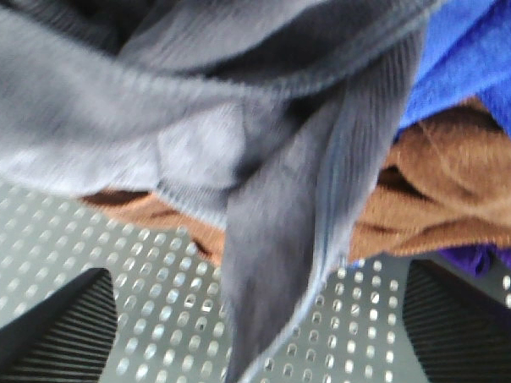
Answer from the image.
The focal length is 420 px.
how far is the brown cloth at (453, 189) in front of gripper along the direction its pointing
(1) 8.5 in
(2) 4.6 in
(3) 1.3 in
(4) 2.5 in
4
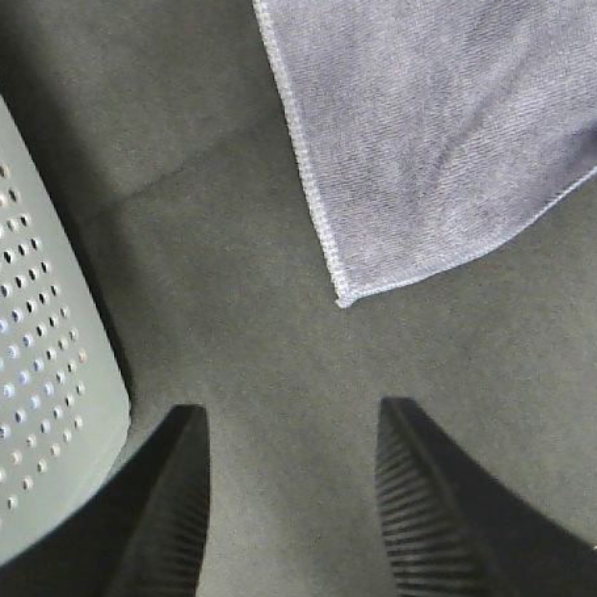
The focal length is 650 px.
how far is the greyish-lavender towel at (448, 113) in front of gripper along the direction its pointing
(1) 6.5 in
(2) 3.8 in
1
